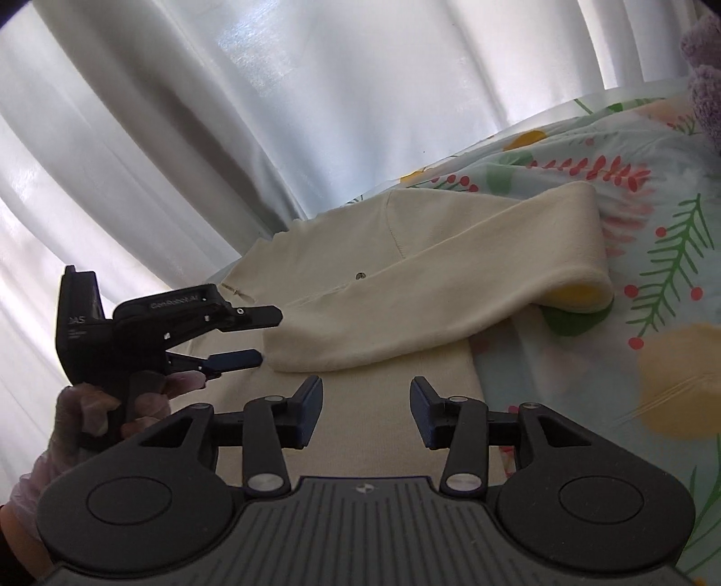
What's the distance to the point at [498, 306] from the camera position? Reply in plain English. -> Along the camera's viewing axis, the point at [498, 306] is 20.0 cm out.
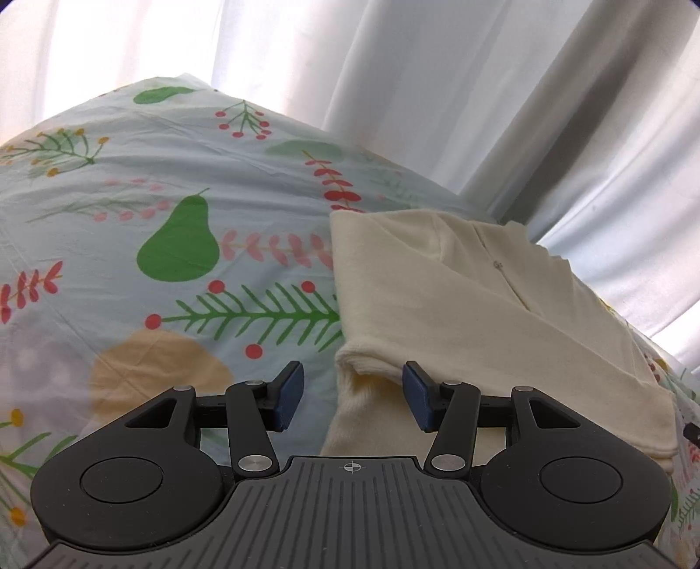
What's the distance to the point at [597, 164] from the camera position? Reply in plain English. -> Along the camera's viewing axis, the point at [597, 164] is 29.9 cm out.
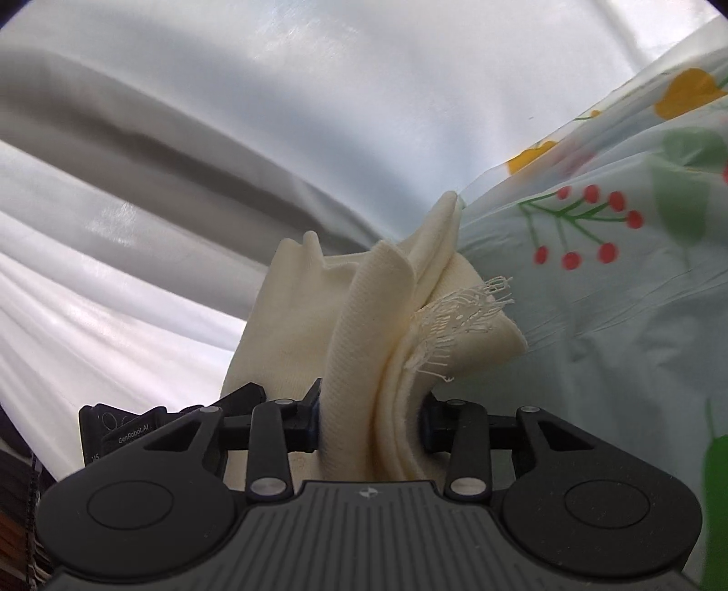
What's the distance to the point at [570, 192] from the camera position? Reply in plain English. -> Along the camera's viewing axis, the point at [570, 192] is 17.3 cm out.
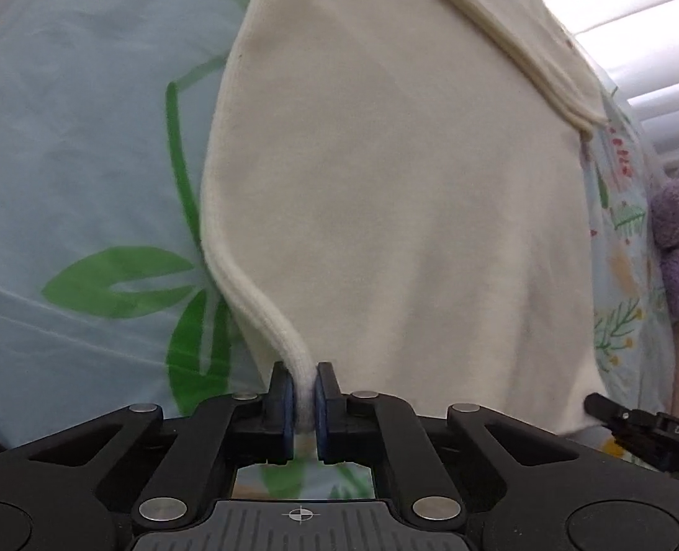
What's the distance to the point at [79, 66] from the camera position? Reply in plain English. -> Along the camera's viewing axis, the point at [79, 66] is 14.4 cm out.
